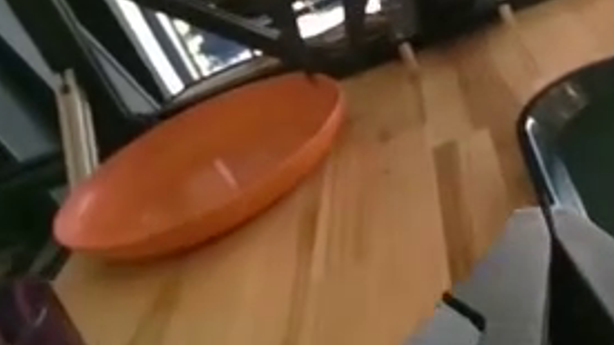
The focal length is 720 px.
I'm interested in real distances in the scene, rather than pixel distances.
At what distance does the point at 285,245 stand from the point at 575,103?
218mm

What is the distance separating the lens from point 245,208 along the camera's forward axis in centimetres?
55.5

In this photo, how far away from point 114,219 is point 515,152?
33.7 centimetres

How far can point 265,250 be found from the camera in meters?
0.517

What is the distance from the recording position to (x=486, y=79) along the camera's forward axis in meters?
0.593

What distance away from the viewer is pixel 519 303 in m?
0.071

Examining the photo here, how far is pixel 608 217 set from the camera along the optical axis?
1.218 feet

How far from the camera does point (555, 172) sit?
1.348 ft

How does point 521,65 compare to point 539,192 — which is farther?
point 521,65

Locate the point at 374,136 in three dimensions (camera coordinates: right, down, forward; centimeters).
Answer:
(5.7, -2.9, 59.2)

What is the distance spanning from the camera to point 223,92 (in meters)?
0.817

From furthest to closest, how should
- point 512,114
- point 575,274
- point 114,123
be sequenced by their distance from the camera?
1. point 114,123
2. point 512,114
3. point 575,274

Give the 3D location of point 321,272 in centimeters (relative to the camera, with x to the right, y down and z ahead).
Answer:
(1.2, 6.1, 46.2)

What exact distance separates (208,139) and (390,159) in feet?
0.740

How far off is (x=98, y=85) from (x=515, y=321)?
0.743 metres

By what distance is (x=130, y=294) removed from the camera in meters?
0.551

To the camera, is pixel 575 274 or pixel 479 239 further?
pixel 479 239

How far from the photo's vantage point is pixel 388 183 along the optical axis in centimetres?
51.7

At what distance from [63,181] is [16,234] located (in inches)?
3.26

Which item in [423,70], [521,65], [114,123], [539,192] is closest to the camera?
[539,192]

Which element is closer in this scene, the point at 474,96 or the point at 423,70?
the point at 474,96

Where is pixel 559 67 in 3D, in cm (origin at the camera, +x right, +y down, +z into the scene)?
(20.1, -8.3, 54.8)

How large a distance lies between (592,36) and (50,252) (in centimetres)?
49.4
